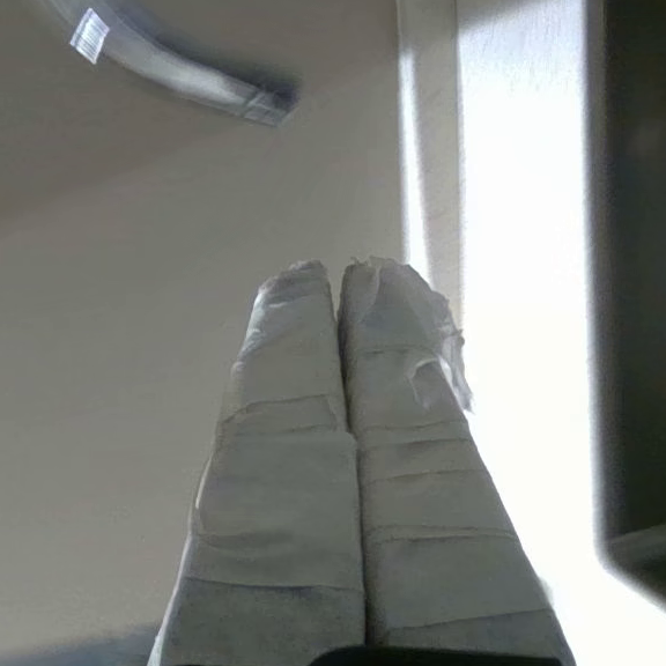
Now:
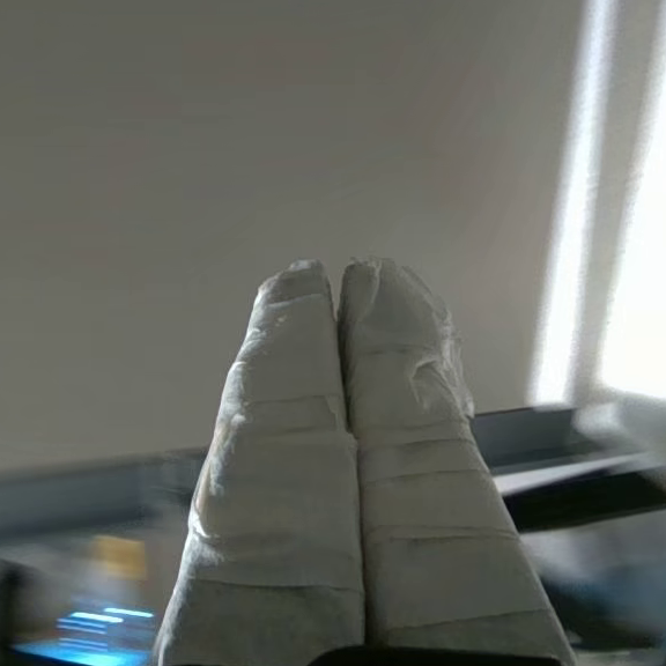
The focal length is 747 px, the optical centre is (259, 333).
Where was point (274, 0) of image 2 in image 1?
[173, 295]
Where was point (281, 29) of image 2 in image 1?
[180, 313]
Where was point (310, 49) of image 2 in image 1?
[204, 324]
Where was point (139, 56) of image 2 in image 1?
[76, 344]
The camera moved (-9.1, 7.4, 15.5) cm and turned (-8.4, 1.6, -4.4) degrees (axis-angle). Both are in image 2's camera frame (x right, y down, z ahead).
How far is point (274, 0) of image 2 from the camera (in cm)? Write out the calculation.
Same point in image 1: (173, 295)
Lens distortion: small
Without the rotation = (173, 295) rotated by (8.4, -1.6, 4.4) degrees = (157, 176)
Shift in y = 176 - 0 = 176 px
Pixels from centre = 176 - 333 = -157 px
Depth = (focal length * move down - pixels from centre * move ahead) / shift = (747 * 7.4 - (-157) * 15.5) / 176 = (5527.8 - (-2433.5)) / 176 = 7961.3 / 176 = 45.2 cm
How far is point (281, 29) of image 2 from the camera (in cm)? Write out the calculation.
Same point in image 1: (180, 313)
Lens distortion: small
Without the rotation = (180, 313) rotated by (8.4, -1.6, 4.4) degrees = (163, 195)
Shift in y = 195 - 29 = 166 px
Pixels from centre = 195 - 333 = -138 px
Depth = (focal length * move down - pixels from centre * move ahead) / shift = (747 * 7.4 - (-138) * 15.5) / 166 = (5527.8 - (-2139)) / 166 = 7666.8 / 166 = 46.2 cm
